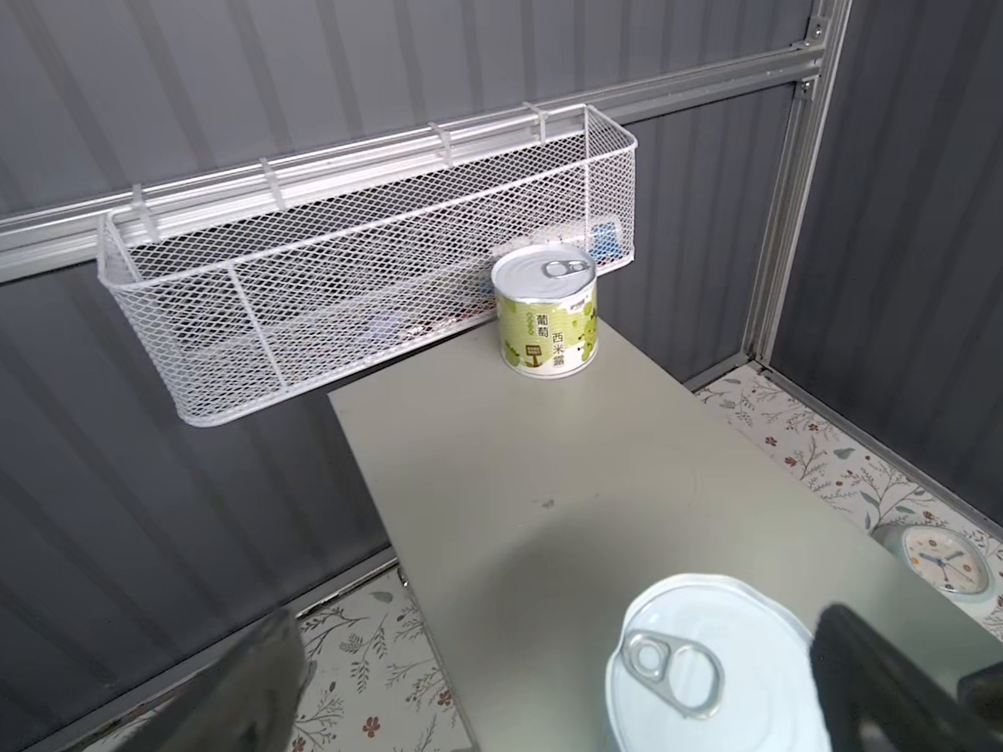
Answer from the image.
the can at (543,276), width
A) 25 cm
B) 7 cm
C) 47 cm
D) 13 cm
B
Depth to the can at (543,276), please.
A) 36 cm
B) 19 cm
A
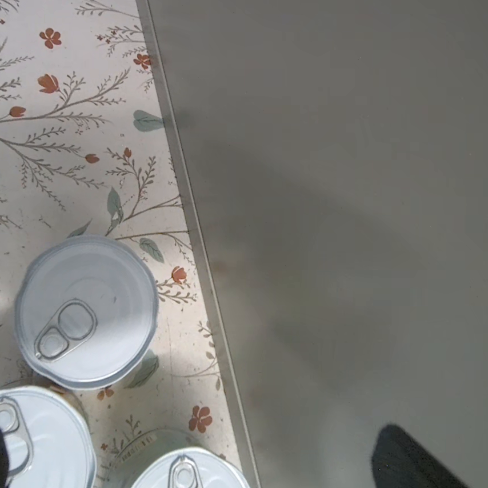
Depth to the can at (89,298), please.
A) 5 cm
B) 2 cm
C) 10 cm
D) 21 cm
D
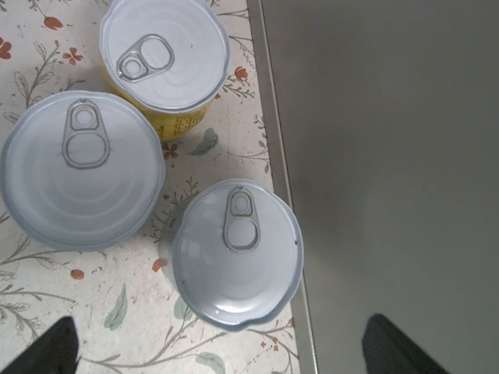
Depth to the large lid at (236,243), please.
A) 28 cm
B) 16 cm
B
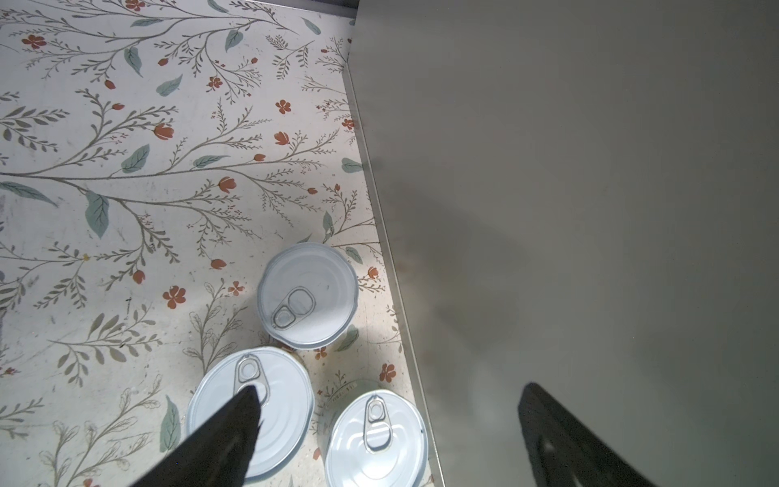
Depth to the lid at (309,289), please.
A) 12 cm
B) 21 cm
B
